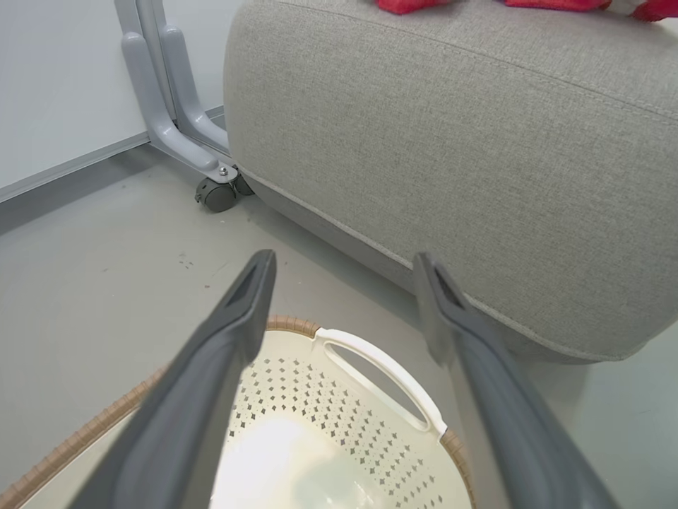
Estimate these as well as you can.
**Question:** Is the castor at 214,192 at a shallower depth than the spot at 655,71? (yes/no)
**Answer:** No.

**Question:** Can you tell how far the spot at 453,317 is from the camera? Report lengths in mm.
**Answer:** Somewhere near 81 mm.

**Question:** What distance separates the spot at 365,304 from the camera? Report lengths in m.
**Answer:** I'd say 0.488 m.

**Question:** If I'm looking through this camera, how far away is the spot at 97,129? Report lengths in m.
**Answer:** Close to 0.536 m.

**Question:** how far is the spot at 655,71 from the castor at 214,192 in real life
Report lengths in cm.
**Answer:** Close to 54.2 cm.

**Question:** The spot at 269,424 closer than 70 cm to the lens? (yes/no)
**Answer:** Yes.

